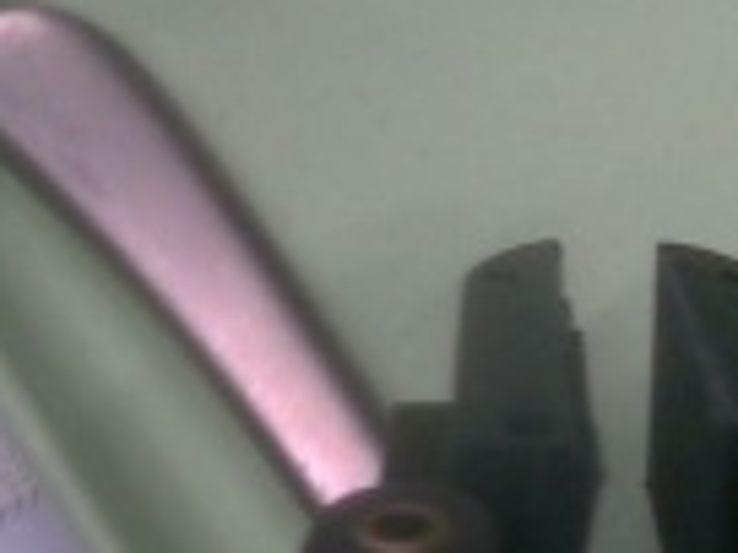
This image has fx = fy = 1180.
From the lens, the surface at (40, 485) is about 12.4 cm away.
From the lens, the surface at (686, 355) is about 8.5 cm away.
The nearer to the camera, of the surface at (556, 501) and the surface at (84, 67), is the surface at (556, 501).
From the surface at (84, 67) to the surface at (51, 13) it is 0.8 cm.
